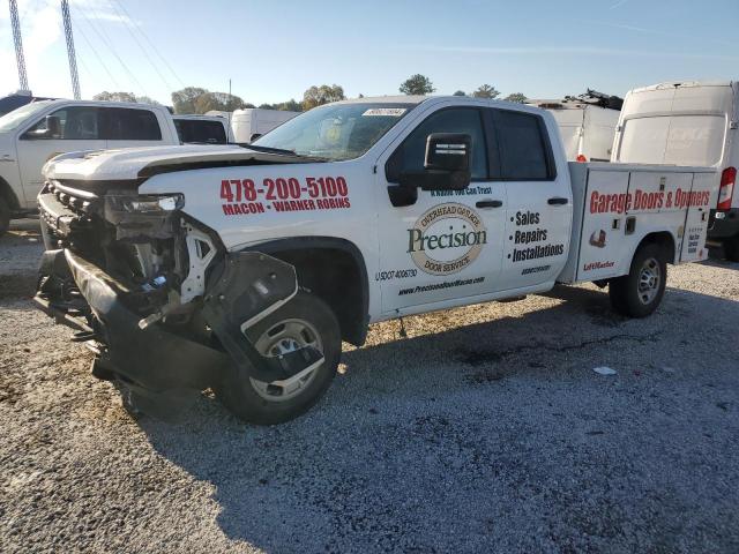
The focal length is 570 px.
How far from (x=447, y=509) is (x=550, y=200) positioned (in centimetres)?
296

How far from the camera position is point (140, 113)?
10.1 meters

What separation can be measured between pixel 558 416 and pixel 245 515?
2177mm

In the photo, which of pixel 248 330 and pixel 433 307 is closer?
pixel 248 330

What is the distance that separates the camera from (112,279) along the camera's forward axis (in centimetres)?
302

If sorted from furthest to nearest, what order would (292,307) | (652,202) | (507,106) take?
(652,202) → (507,106) → (292,307)

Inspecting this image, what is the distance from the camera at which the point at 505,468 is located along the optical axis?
318cm

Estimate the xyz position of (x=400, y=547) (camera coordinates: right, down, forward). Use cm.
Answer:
(14, 120, 253)

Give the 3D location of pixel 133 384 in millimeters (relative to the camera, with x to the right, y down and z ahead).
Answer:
(-1252, 573, 3037)

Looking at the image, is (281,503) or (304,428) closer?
(281,503)

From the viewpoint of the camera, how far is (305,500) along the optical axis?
9.36 ft

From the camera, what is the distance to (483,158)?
4465 millimetres

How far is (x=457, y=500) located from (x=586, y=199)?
10.7 ft

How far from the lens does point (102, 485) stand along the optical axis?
2879mm

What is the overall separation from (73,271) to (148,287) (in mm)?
722

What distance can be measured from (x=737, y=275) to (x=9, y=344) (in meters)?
9.45

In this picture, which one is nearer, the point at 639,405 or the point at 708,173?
the point at 639,405

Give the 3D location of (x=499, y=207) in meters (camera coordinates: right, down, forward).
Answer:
(1.01, -0.54, 4.45)

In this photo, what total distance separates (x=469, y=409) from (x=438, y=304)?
84 centimetres

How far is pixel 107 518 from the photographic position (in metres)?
2.64

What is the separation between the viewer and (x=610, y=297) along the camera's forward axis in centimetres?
632

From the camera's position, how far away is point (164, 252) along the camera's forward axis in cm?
300

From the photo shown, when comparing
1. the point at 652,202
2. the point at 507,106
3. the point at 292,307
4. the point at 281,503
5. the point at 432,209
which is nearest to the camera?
the point at 281,503
